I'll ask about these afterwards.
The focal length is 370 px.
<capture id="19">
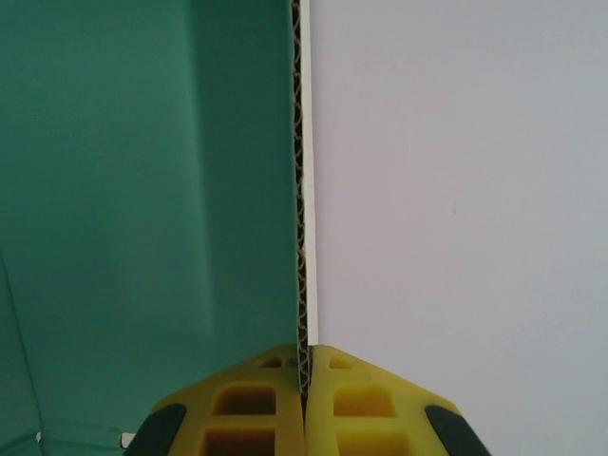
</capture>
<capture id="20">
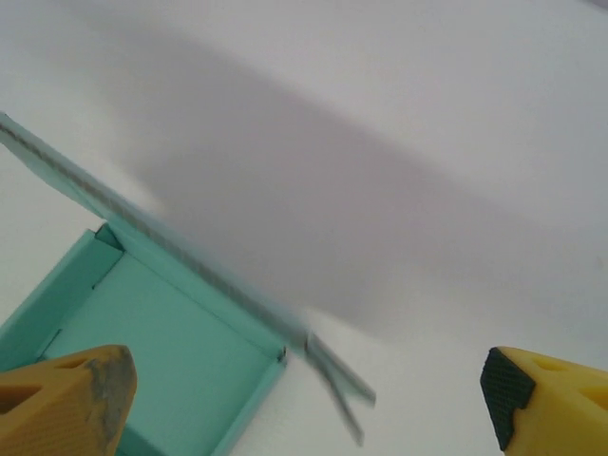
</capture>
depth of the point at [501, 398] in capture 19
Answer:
approximately 483 millimetres
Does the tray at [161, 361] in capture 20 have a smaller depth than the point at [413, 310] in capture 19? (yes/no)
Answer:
yes
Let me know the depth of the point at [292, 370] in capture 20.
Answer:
approximately 249 millimetres
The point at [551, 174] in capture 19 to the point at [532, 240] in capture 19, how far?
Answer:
approximately 77 millimetres
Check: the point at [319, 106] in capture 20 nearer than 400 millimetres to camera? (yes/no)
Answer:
yes
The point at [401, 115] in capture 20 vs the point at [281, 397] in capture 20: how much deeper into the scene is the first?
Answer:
approximately 62 millimetres
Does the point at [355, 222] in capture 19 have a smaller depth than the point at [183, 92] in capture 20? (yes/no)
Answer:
no
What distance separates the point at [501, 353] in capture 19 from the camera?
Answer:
approximately 470 millimetres
